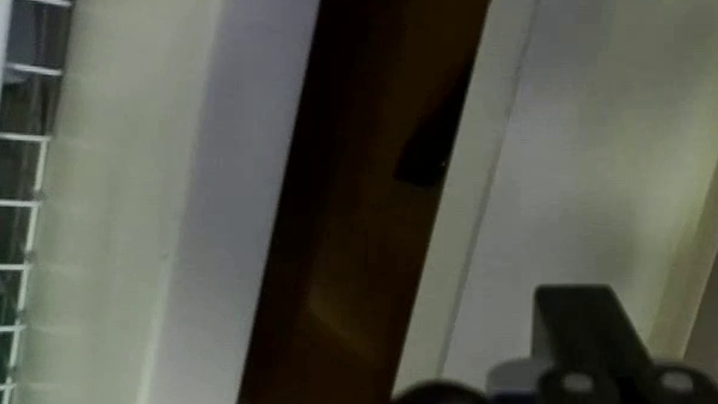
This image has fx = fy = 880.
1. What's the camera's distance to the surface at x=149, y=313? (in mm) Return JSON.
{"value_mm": 319}
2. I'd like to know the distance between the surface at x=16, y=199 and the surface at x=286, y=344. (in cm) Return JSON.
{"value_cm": 17.1}
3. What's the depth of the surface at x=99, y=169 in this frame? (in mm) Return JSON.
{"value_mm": 404}
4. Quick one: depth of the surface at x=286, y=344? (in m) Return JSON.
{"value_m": 0.507}
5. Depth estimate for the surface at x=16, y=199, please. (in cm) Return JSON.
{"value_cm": 50.4}
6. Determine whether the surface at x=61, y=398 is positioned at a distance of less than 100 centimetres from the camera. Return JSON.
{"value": true}
